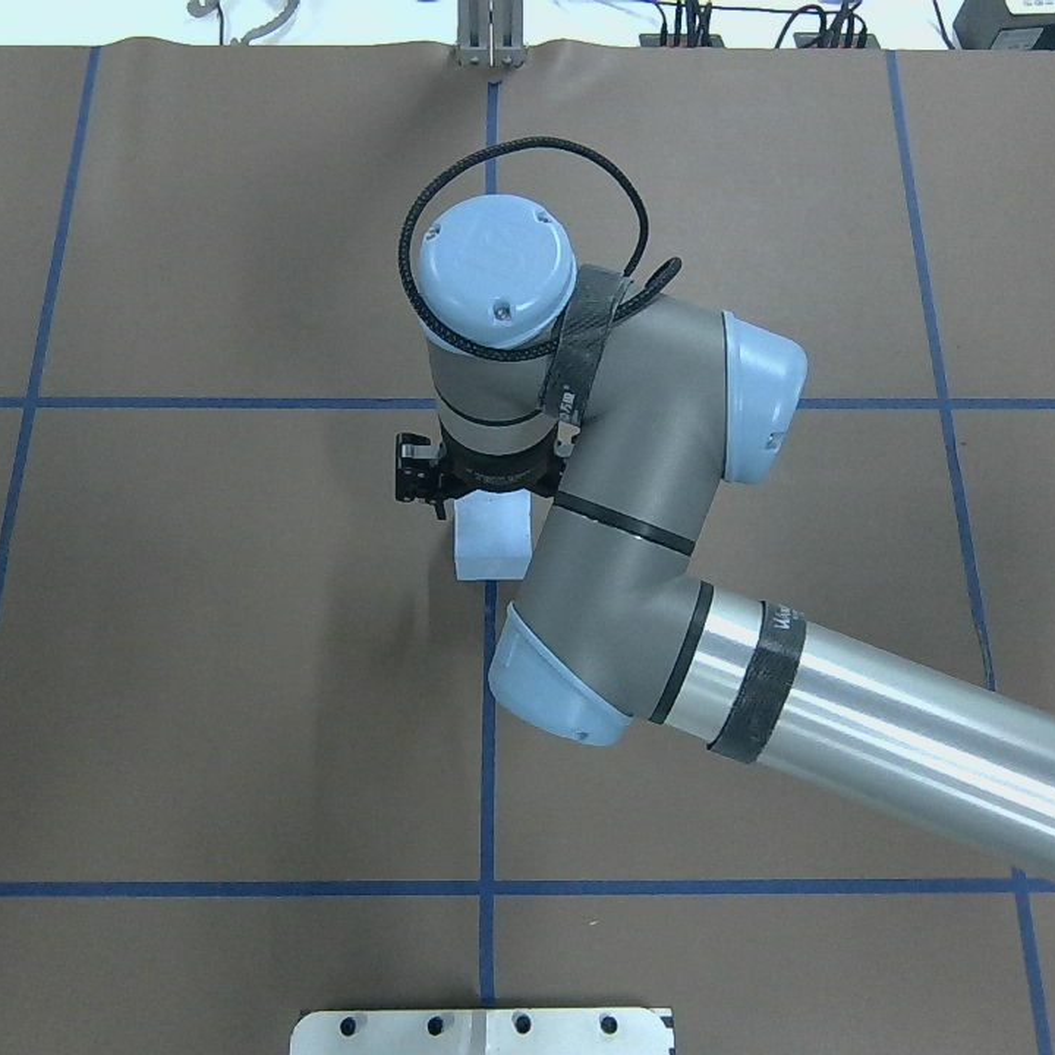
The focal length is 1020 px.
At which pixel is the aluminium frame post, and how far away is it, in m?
(490, 32), 0.992 m
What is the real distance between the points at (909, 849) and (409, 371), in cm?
56.3
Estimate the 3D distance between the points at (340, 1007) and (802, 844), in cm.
35.5
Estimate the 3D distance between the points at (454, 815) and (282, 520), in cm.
28.2
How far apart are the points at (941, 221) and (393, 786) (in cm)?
72.4
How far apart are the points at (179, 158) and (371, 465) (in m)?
0.377
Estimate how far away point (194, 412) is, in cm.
89.4
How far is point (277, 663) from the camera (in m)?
0.818
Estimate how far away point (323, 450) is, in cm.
88.4
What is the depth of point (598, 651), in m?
0.486
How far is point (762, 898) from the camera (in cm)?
75.9
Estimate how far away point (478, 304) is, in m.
0.469
